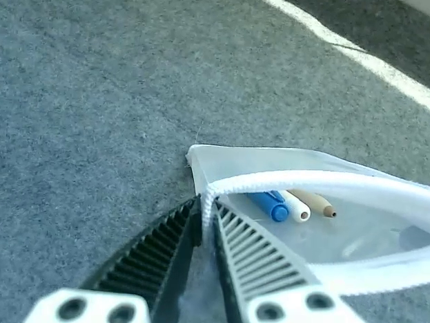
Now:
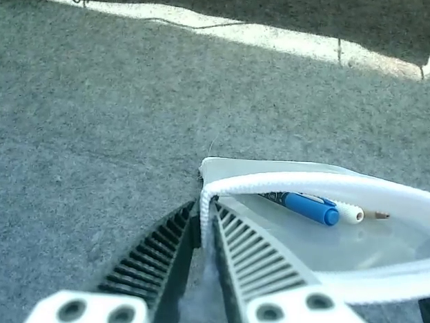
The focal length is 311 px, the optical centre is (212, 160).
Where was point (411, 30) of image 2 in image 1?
out of view
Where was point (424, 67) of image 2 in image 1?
out of view
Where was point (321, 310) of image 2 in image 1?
on the gripper
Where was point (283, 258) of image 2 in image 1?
on the gripper
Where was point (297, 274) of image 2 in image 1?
on the gripper
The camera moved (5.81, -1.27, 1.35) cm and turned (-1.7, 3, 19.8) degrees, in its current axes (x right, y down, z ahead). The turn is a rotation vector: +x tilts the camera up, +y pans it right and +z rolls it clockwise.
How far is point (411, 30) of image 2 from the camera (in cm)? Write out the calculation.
Match in image 1: out of view, so can't triangulate
Depth by eye ~ 37.0 cm
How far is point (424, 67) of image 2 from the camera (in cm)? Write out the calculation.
Match in image 1: out of view, so can't triangulate
Depth by eye ~ 35.6 cm
